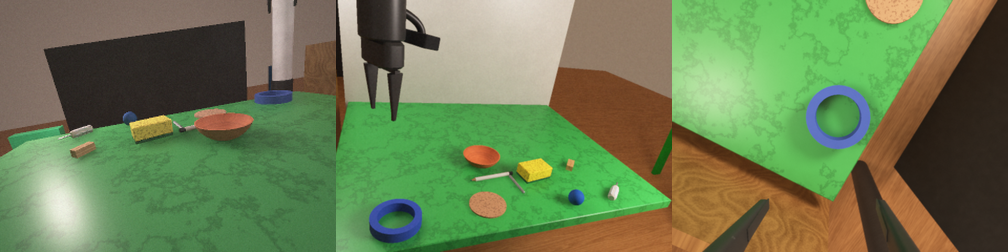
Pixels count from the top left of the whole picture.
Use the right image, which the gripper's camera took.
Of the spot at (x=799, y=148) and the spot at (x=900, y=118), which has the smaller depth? the spot at (x=799, y=148)
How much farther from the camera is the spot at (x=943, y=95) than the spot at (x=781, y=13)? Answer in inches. 25.5 in
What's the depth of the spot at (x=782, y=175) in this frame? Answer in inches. 15.4 in
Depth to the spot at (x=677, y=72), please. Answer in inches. 14.0 in
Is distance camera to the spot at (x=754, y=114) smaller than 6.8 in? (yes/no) no
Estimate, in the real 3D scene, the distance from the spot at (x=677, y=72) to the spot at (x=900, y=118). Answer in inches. 35.3 in
